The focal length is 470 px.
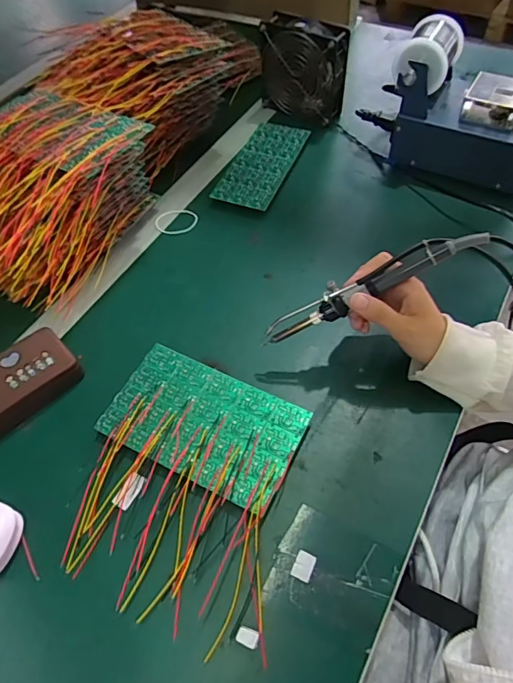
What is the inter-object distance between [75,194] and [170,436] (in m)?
0.261

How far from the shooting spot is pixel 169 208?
61.1 centimetres

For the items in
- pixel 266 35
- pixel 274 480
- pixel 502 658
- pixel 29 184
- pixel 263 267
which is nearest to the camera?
pixel 502 658

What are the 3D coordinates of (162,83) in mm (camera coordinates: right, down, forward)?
(-109, -298, 538)

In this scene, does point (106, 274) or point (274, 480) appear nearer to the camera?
point (274, 480)

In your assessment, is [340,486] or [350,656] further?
[340,486]

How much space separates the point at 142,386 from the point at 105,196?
0.730 ft

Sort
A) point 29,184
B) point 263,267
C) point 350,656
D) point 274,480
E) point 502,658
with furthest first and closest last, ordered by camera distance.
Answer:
point 263,267, point 29,184, point 274,480, point 350,656, point 502,658

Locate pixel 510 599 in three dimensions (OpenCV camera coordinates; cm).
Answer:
(18.1, 18.4, 33.2)

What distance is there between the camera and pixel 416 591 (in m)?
0.399

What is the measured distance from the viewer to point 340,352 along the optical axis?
479 millimetres

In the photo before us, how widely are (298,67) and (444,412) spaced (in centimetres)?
50.3

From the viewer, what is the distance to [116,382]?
0.475 meters

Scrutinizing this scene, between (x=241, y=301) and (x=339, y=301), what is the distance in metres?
0.140

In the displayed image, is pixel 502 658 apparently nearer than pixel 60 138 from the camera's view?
Yes

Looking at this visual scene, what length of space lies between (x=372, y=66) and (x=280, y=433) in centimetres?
66.5

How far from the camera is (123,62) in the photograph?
20.80 inches

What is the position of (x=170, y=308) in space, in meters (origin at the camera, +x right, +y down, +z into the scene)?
(-0.094, -0.036, 0.514)

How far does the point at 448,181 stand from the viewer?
0.587 m

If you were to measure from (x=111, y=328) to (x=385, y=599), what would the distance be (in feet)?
1.188

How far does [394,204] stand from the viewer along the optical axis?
59.4cm

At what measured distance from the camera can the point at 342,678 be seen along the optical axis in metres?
0.329

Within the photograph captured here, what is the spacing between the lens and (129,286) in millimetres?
538
